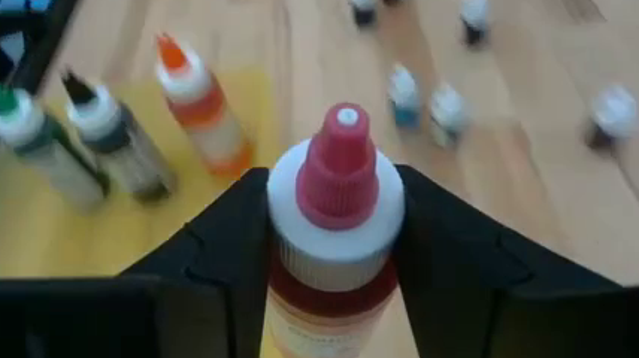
With a depth crop keeping only points farther than some threshold, which of the pink-capped bottle at (336, 187) or the white cap at (614, 103) could be kept while the other is removed? The white cap.
If the wrist camera were rolled a half turn about its viewing axis before the shot, which side of the white cap at (614, 103) would the pink-capped bottle at (336, 187) appear on, right or left? Right.
From this camera angle, which side of the white cap at (614, 103) should you avoid searching to find the pink-capped bottle at (336, 187): right or left? Right.
For the pink-capped bottle at (336, 187) and the white cap at (614, 103) to be equally far from the camera by moving only the white cap at (614, 103), should the white cap at (614, 103) go toward the camera or away from the camera? Toward the camera.
